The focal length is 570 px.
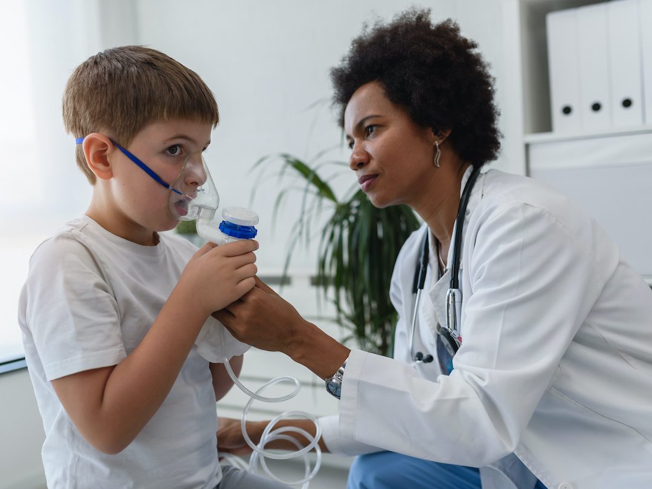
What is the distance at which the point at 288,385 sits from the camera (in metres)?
2.57

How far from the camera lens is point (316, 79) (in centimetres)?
284

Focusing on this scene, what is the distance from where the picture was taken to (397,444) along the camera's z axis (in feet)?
3.40

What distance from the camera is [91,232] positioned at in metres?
1.00

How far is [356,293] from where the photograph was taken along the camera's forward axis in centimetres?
205

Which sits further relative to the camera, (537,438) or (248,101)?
(248,101)

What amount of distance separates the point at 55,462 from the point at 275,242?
2078 mm

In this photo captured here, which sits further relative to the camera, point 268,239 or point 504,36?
point 268,239

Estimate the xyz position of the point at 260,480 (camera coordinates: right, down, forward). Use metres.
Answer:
(-0.13, 0.48, 1.15)

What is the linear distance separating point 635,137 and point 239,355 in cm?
140

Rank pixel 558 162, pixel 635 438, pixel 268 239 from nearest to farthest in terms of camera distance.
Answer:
pixel 635 438 < pixel 558 162 < pixel 268 239

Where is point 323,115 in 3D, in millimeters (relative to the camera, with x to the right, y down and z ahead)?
(-11, -646, 2834)

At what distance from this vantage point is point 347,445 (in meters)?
1.49

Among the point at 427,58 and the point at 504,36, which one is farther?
the point at 504,36

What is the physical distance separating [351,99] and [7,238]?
5.69 ft

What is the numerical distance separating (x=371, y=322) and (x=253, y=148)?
4.52 ft

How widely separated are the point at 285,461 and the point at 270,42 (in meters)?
2.06

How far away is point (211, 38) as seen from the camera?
10.3 ft

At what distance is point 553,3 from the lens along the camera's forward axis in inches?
77.0

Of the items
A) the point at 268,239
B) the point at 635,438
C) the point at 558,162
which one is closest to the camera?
the point at 635,438

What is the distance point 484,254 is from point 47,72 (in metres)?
2.43

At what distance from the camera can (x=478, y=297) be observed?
110 cm

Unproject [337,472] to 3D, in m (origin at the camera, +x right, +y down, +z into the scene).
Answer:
(0.04, 0.83, 2.06)
